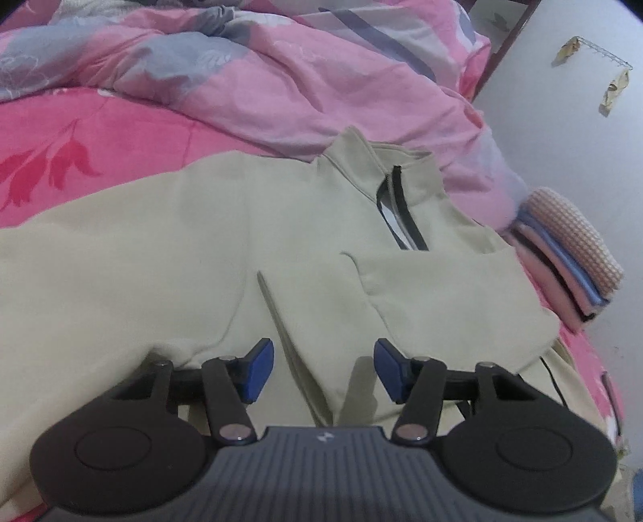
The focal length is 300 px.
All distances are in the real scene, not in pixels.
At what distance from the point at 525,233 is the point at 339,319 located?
0.621 meters

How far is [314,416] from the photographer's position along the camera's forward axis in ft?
0.486

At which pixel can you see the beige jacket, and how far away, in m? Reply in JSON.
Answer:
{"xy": [169, 257], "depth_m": 0.168}

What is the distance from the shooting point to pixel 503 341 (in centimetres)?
25.5

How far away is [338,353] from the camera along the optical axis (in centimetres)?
17.0

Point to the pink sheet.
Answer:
(80, 133)

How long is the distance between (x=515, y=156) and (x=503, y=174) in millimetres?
1203

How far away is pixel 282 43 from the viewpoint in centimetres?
35.4

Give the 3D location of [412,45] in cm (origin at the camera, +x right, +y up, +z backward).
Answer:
(16.6, 43.0, -42.4)

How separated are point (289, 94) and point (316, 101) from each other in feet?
0.143

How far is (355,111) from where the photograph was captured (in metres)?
0.414

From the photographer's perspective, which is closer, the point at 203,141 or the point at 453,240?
the point at 203,141

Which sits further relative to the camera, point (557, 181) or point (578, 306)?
point (557, 181)

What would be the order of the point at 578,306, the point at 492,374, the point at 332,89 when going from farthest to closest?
the point at 578,306
the point at 332,89
the point at 492,374

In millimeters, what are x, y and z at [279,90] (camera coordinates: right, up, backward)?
(-62, 257, -357)

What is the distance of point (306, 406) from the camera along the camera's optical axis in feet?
0.493

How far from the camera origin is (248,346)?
15.5cm

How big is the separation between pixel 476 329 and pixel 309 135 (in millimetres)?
293

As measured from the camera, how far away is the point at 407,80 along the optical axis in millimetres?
414
